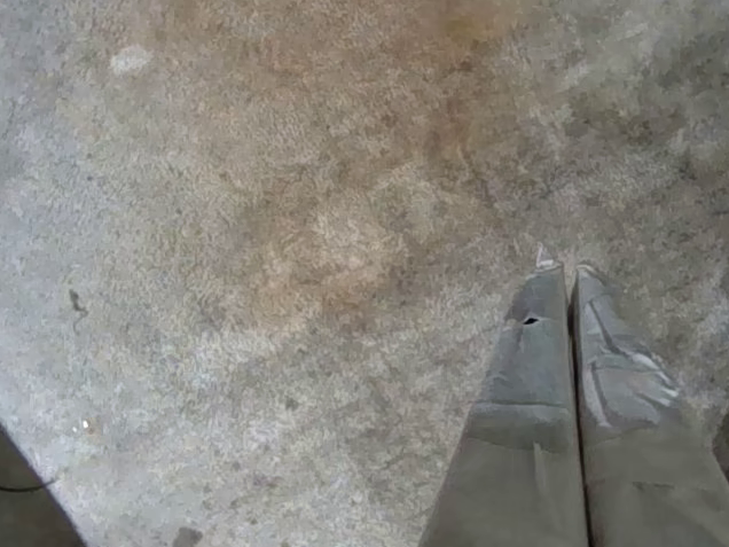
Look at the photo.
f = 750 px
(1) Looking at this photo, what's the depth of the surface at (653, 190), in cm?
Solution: 46.7 cm
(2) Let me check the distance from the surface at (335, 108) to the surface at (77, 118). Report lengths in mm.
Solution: 174 mm
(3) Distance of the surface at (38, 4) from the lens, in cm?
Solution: 53.8 cm
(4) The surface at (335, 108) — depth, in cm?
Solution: 50.4 cm
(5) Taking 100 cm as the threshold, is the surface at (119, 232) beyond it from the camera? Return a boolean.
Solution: false
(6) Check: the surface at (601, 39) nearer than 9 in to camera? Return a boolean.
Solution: false
